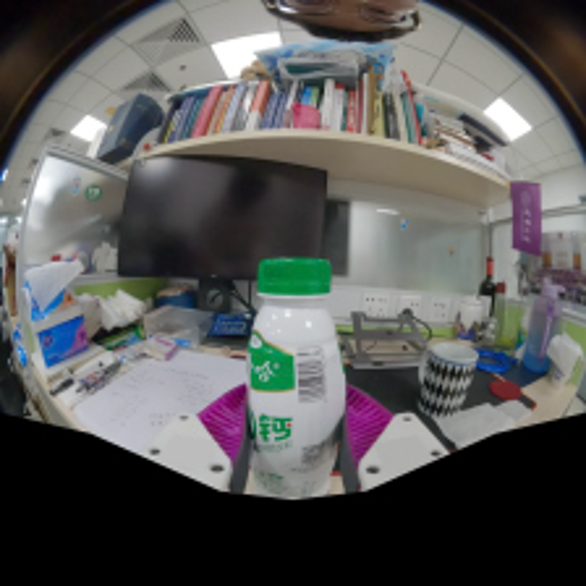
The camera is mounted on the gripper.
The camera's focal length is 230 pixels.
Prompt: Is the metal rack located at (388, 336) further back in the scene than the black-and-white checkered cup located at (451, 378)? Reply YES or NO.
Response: YES

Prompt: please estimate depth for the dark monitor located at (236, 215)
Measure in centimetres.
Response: roughly 54.2 centimetres

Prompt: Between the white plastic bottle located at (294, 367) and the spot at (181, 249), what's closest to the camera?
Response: the white plastic bottle located at (294, 367)

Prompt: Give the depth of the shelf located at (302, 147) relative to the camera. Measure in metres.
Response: roughly 0.463 metres

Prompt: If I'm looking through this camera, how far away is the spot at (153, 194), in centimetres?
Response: roughly 47.0 centimetres

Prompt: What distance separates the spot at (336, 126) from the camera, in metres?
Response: roughly 0.450 metres

